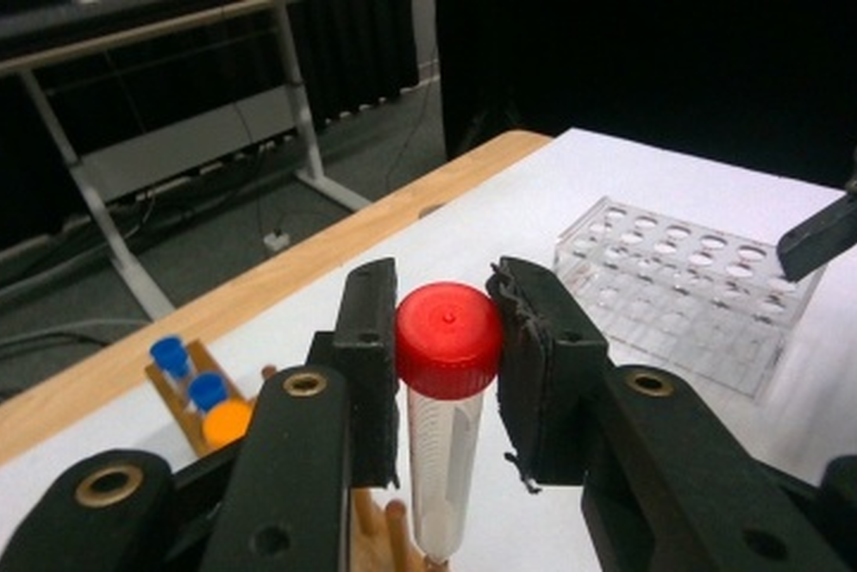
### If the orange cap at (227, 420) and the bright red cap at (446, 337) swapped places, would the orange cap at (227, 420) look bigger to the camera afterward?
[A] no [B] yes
[B]

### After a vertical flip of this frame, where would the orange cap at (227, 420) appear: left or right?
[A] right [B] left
[B]

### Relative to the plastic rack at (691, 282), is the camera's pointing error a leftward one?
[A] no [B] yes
[B]

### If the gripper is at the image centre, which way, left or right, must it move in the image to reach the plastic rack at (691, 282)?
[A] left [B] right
[B]

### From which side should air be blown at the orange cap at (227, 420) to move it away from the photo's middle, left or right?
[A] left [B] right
[B]

